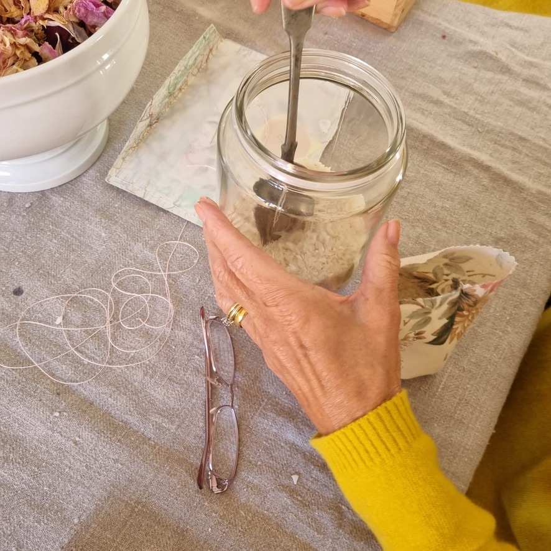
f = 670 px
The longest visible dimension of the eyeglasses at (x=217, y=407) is 5in.
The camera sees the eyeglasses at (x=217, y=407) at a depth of 19in.
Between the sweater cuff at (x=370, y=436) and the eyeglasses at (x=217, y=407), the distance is 5in.
